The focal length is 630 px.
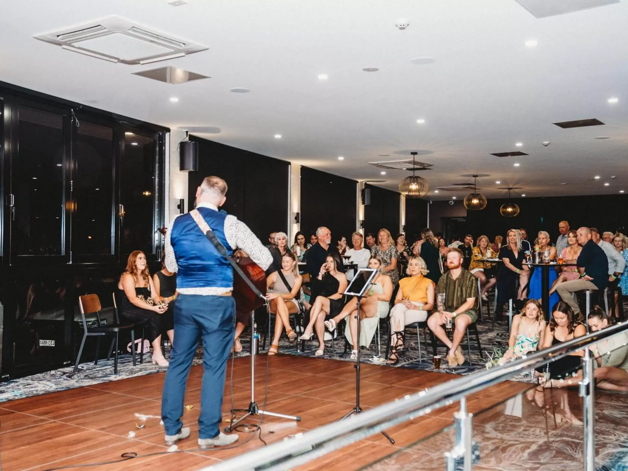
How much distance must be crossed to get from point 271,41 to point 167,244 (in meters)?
1.99

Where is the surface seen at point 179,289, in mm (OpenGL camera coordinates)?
(-808, -324, -3809)

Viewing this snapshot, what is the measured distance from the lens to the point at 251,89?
6523 millimetres

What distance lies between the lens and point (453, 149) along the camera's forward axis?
10.4 meters

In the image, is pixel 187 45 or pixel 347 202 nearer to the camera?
pixel 187 45

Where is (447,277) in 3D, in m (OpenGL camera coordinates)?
(1.40, -0.44, -6.58)

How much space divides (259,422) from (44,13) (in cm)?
320

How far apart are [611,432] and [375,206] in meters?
13.4

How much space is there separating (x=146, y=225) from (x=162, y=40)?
3797mm

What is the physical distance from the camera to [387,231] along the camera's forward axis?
9046mm

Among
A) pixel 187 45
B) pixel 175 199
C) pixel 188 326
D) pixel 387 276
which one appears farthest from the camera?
pixel 175 199

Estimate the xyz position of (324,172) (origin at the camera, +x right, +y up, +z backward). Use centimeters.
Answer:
(22, 134, -1341)

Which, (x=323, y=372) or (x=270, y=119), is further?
(x=270, y=119)

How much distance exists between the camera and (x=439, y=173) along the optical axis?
13.6 meters

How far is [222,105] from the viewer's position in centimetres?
728

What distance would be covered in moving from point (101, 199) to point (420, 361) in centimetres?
413

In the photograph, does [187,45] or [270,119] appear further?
[270,119]

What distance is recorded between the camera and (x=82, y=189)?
7.19 metres

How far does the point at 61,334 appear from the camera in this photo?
6804mm

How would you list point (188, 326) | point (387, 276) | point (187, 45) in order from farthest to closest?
point (387, 276) > point (187, 45) > point (188, 326)

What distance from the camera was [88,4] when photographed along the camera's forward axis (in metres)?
4.22

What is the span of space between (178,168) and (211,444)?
18.3 feet

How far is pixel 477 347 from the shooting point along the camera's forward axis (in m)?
7.53
